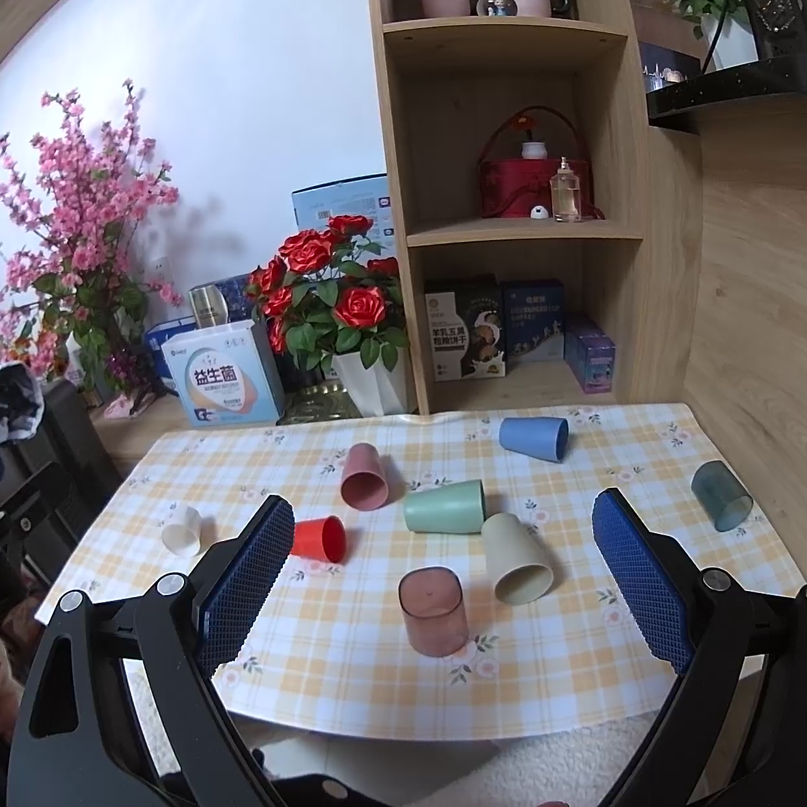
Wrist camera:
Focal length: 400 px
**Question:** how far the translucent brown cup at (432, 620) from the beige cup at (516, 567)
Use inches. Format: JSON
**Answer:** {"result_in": 4}

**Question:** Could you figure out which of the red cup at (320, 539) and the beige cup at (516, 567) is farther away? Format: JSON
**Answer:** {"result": "red cup"}

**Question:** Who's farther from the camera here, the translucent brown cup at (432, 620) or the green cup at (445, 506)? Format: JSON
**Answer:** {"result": "green cup"}

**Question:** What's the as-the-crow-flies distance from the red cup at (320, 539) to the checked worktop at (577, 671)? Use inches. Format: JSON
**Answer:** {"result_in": 13}

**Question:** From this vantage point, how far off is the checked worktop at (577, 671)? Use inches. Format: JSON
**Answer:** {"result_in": 13}

